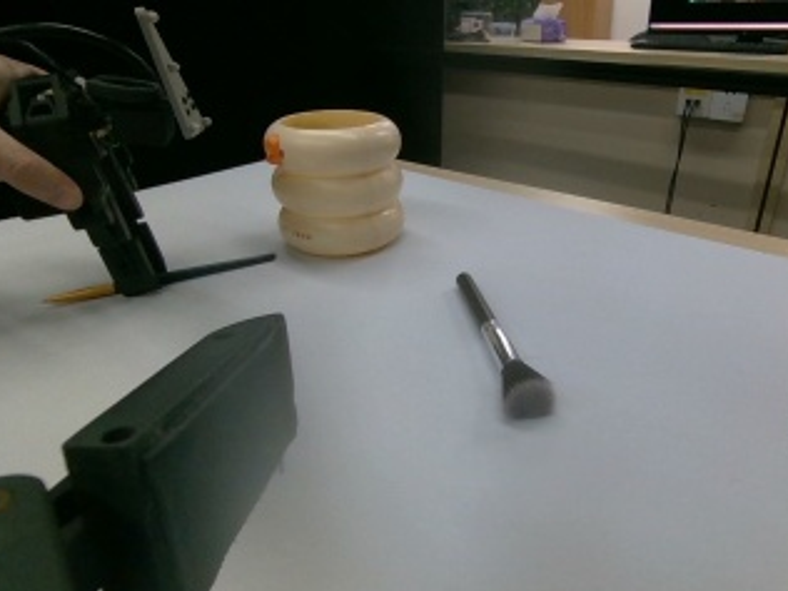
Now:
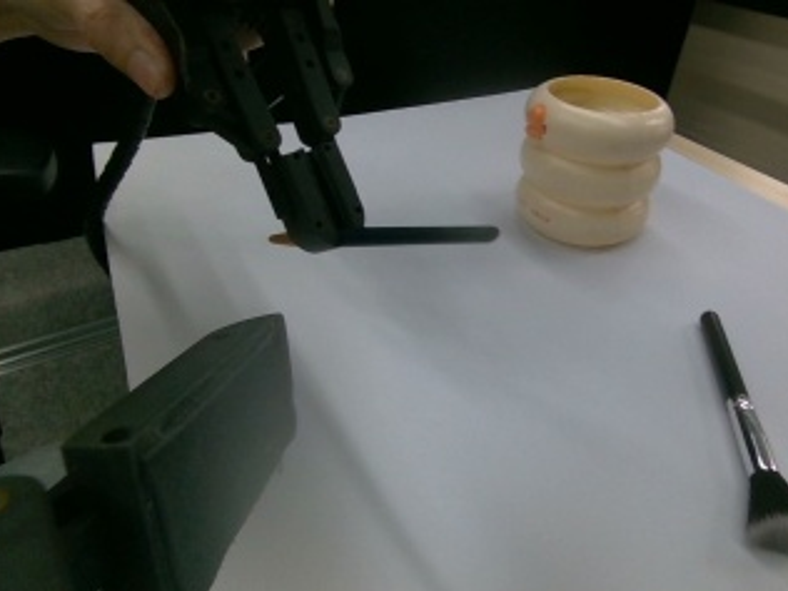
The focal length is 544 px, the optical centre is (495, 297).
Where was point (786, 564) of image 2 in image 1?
[538, 423]
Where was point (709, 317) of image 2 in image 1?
[463, 278]
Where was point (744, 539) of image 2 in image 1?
[502, 417]
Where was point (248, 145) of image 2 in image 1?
moved
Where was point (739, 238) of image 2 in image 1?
[487, 224]
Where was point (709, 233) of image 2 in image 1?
[462, 225]
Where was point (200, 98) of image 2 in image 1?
moved
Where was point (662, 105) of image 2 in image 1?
[387, 122]
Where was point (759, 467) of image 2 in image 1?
[506, 362]
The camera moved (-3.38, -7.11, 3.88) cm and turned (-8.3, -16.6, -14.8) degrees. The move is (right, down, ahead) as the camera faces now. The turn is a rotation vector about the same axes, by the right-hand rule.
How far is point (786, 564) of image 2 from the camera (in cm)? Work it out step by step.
Same point in image 1: (538, 423)
Lens distortion: small
Without the rotation = (538, 423) rotated by (8.3, 16.6, 14.8) degrees = (675, 375)
Parallax in y = 375 - 564 = -189 px
Pixels from centre = 375 - 297 = 78 px
Depth = (focal length * move down - pixels from centre * move ahead) / parallax = (544 * (-7.11) - 78 * 3.88) / (-189) = (-3867.84 - 302.64) / (-189) = -4170.48 / (-189) = 22.1 cm
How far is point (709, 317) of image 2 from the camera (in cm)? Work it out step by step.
Same point in image 1: (463, 278)
Lens distortion: small
Without the rotation = (463, 278) rotated by (8.3, 16.6, 14.8) degrees = (639, 210)
Parallax in y = 210 - 317 = -107 px
Pixels from centre = 210 - 297 = -87 px
Depth = (focal length * move down - pixels from centre * move ahead) / parallax = (544 * (-7.11) - (-87) * 3.88) / (-107) = (-3867.84 - (-337.56)) / (-107) = -3530.28 / (-107) = 33.0 cm
